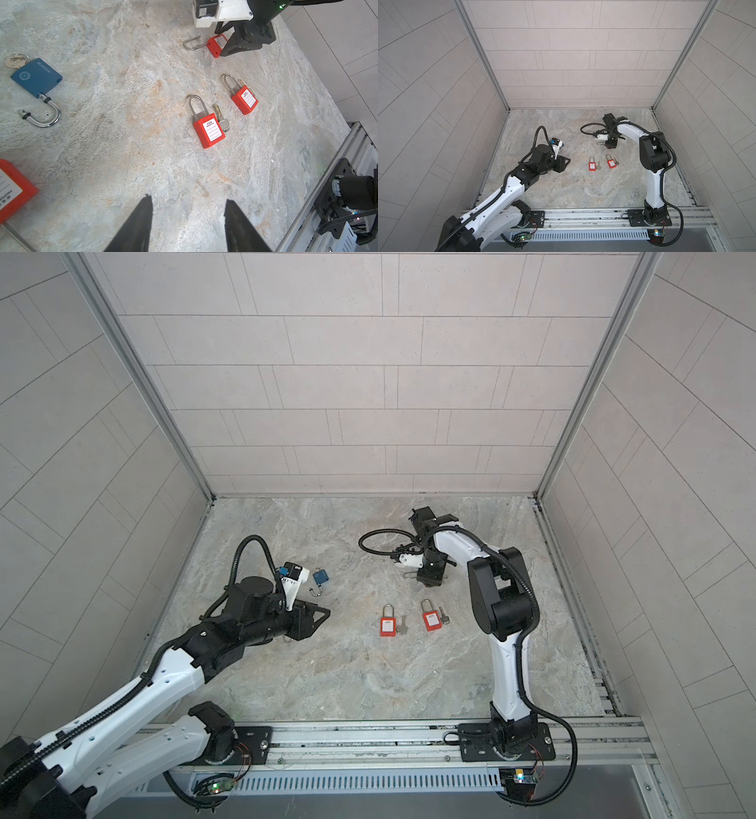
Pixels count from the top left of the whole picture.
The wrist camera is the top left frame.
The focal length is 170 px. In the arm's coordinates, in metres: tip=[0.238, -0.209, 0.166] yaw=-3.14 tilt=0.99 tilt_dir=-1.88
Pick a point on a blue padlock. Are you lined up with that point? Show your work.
Blue padlock: at (37, 77)
Spot straight below the gripper: (131, 201)
Offset right in the picture ≈ -0.133 m
Offset up in the picture ≈ 0.128 m
Picture right, in the arm's axes = (cos(yaw), sin(yaw)) = (cos(-3.14), sin(-3.14)) = (-1.000, -0.002)
Picture up, in the arm's axes = (-sin(yaw), cos(yaw)) = (0.002, -1.000)
Move = offset right × picture right + offset up × picture up = -0.133 × (-1.000, -0.002) + 0.128 × (0.002, -1.000) = (0.133, -0.128) m
New position = tip + move = (0.238, -0.209) + (0.133, -0.128) = (0.371, -0.337) m
Length of the move = √(0.133² + (-0.128)²) = 0.185 m
Lined up (within 0.02 m)? 0.185 ≥ 0.02, so no
